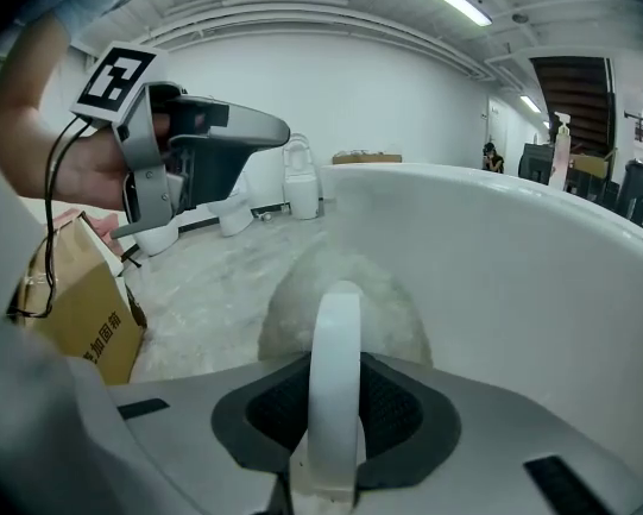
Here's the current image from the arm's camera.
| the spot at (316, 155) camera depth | 2.34 metres |
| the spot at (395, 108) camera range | 2.20 metres |
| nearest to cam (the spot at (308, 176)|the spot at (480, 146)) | the spot at (308, 176) |
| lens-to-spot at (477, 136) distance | 2.63 metres |
